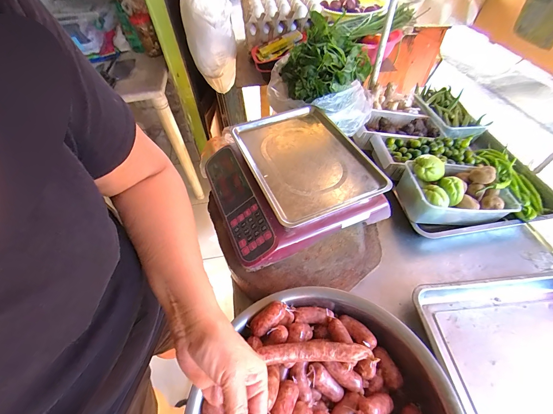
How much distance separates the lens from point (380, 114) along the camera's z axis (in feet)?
2.81

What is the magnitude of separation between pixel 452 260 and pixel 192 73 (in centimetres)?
128.6

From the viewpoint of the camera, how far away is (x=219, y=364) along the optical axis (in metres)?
0.24

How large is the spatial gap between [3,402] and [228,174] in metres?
0.50

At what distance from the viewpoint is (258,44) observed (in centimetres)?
92.0

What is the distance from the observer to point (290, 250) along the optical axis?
512 mm

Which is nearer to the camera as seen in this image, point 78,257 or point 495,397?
point 78,257

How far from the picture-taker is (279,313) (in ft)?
1.47

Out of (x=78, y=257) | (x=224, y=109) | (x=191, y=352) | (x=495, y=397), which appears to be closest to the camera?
(x=78, y=257)

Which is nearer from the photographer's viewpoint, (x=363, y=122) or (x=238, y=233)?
(x=238, y=233)

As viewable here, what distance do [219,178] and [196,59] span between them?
0.63 metres

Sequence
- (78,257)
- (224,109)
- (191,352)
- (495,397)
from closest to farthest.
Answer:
(78,257) < (191,352) < (495,397) < (224,109)

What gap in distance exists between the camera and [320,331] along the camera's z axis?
1.570 ft

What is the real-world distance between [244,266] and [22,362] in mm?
353

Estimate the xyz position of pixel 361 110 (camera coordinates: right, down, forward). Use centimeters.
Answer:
(23.9, -27.1, 75.6)

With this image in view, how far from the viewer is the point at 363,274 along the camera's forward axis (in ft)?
1.75

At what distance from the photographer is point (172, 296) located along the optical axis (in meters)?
0.29

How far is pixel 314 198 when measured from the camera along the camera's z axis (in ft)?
1.69

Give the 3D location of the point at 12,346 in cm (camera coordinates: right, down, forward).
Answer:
(-16.5, 8.7, 16.9)

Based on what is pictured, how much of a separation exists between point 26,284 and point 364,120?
0.77 m

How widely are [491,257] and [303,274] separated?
0.47 meters

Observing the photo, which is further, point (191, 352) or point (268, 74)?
point (268, 74)

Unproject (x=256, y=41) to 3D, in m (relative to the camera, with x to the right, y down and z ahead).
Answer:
(-0.067, -0.560, 0.914)
